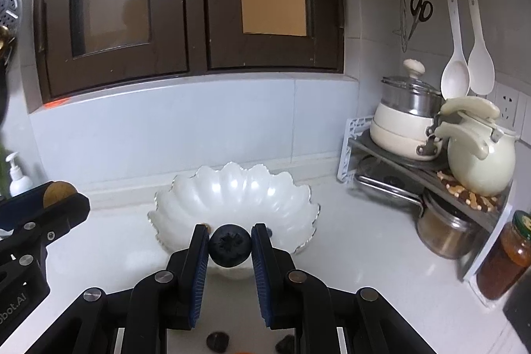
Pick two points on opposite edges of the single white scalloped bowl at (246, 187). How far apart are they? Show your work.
True size ~ 28.3 cm
Opposite edges: (156, 206), (319, 209)
Size in pixels = sqrt((319 - 156)**2 + (209 - 206)**2) = 163 px
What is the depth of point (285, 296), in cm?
7.3
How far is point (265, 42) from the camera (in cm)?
49.7
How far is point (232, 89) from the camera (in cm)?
46.5
